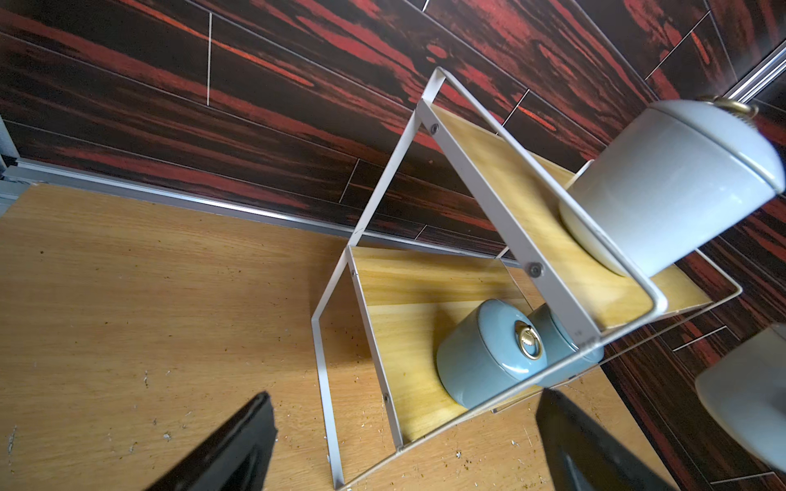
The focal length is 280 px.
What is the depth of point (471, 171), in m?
0.183
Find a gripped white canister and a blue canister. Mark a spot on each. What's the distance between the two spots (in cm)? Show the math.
Gripped white canister: at (689, 169), depth ≈ 13.6 cm
Blue canister: at (492, 352), depth ≈ 22.2 cm
Gap across the image ≈ 13.4 cm
Depth gap = 22.2 − 13.6 = 8.6 cm
Distance = √(gap across the image² + depth gap²) = √(13.4² + 8.6²) = 15.9 cm
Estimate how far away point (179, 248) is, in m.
0.399
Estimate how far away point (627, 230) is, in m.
0.158
